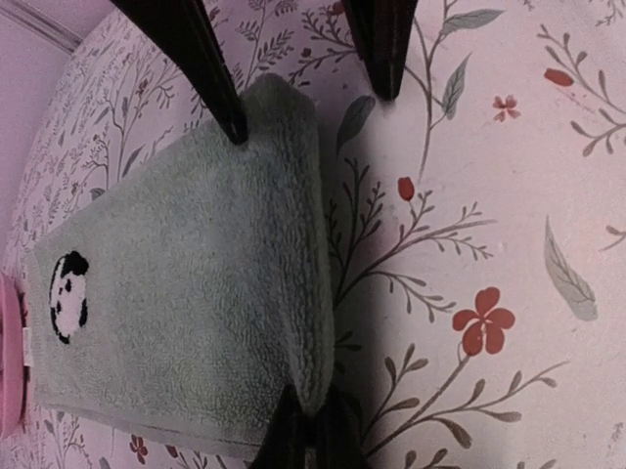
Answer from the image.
<question>Assuming x increases rightward, does the towel @ (179, 295) have a larger x-coordinate than the image's centre pixel?</question>
<answer>no</answer>
<question>If I flick the black-and-white panda motif @ (68, 302) sideways toward whichever left-or-right border of the image is closest, does it go right or left?</question>
<answer>left</answer>
<question>If the gripper is at the image centre, which way, left or right, must it move in the image to reach the towel @ (179, 295)?</question>
<answer>left</answer>
